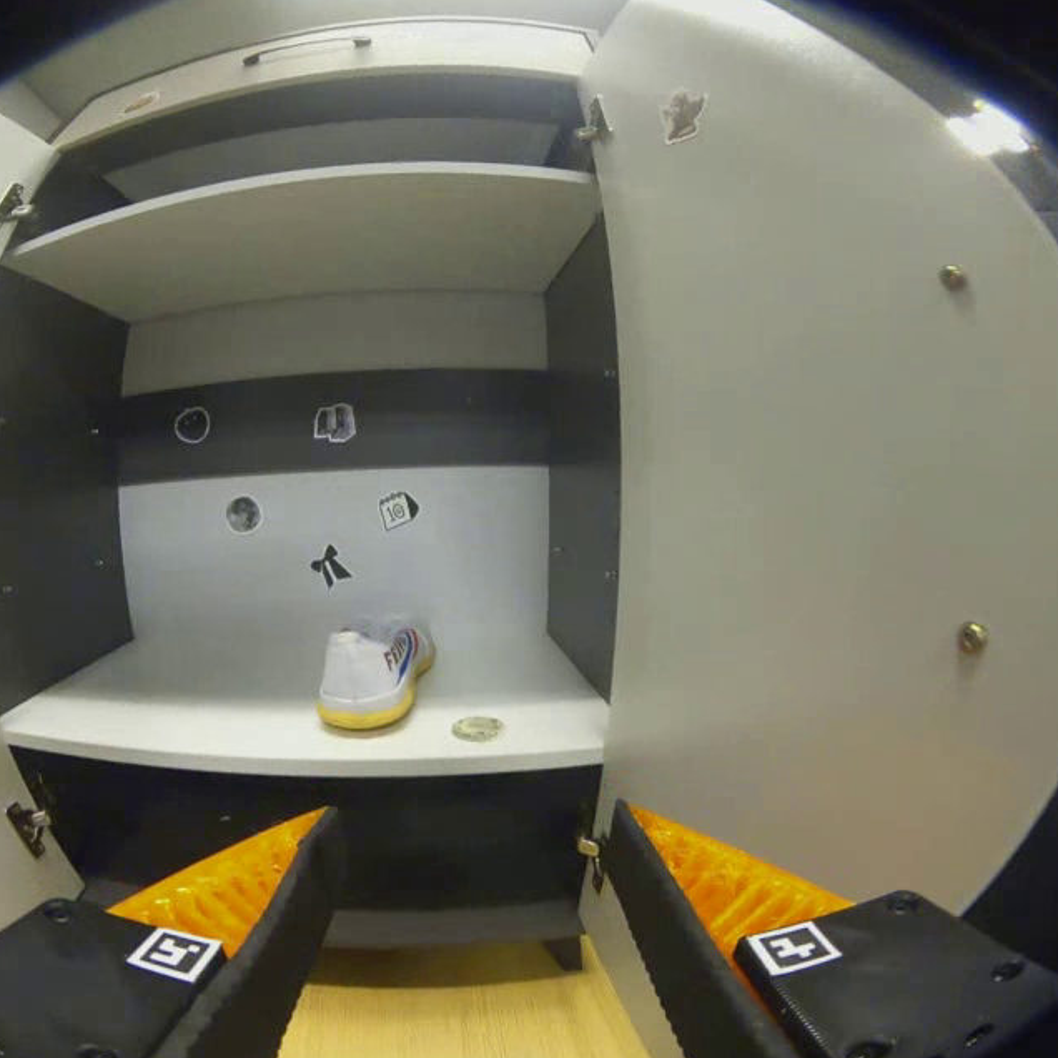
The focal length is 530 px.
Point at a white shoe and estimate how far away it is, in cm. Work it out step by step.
Pixel: (378, 652)
Edges: (325, 665), (417, 680)
Apparent size = sqrt((417 - 325)^2 + (680 - 665)^2) = 93 px
Physical size: about 6.5 cm
Distance from the camera = focal length * physical size / apparent size = 530 * 6.5 / 93 = 37.0 cm
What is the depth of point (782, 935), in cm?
6.2
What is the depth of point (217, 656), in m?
0.476
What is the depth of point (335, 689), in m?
0.339
